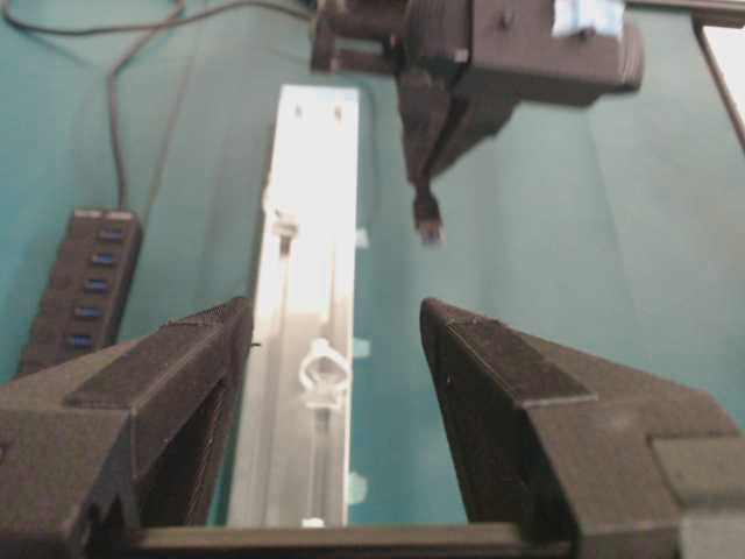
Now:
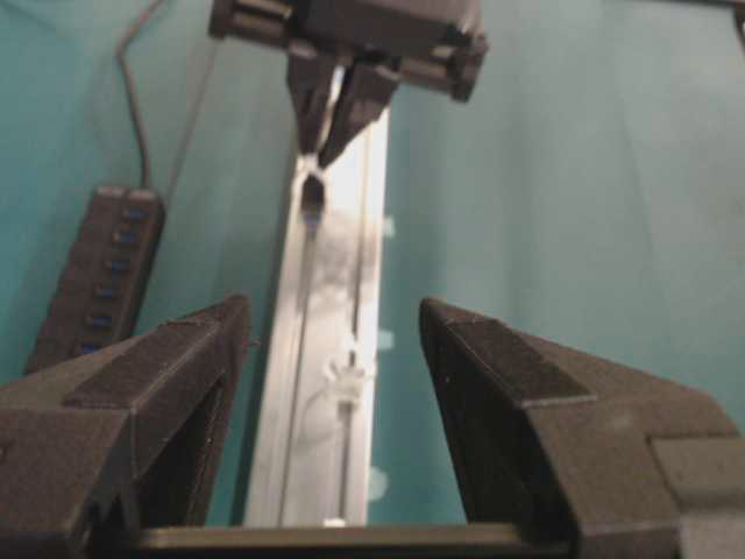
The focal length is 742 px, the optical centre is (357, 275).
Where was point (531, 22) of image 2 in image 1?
hidden
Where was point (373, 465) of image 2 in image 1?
[352, 470]
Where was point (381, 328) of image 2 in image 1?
[356, 338]
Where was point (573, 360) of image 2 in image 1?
on the gripper
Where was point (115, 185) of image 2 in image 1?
[93, 208]
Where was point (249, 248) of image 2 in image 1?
[226, 265]
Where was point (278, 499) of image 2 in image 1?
[259, 504]
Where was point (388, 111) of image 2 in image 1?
[358, 128]
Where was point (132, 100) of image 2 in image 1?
[108, 127]
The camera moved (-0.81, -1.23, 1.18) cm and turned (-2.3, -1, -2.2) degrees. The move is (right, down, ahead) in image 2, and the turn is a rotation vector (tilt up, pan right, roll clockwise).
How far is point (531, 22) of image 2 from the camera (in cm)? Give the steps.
In image 1: hidden, so can't triangulate
Depth ≈ 66.7 cm
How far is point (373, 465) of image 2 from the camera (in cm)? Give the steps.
In image 1: (352, 470)
Lens distortion: small
Without the rotation = (352, 470) rotated by (2.3, 1, 2.2) degrees = (358, 438)
Disparity in y = 438 − 465 = -27 px
Pixels from centre = 438 − 275 = 163 px
Depth = (focal length × move down − pixels from centre × move ahead) / disparity = (742 × (-1.23) − 163 × 1.18) / (-27) = (-912.66 − 192.34) / (-27) = -1105 / (-27) = 40.9 cm
